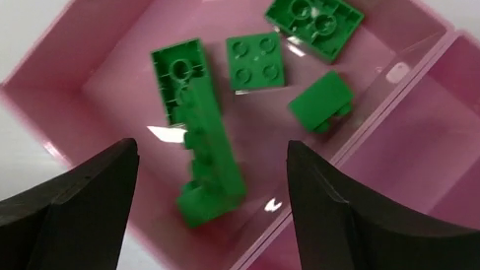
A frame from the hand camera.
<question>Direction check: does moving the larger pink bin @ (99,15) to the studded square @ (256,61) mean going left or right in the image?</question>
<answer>right</answer>
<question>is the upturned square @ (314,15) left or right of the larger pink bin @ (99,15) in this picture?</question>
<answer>right</answer>
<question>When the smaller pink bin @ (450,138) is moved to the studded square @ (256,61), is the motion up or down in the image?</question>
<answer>up</answer>
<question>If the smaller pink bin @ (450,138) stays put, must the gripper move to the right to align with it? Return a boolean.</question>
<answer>true</answer>
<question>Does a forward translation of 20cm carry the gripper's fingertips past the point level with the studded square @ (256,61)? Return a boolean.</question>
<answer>true</answer>
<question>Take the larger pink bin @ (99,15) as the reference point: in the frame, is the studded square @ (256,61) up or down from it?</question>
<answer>down</answer>
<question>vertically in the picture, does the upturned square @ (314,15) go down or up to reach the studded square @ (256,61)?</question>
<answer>down</answer>
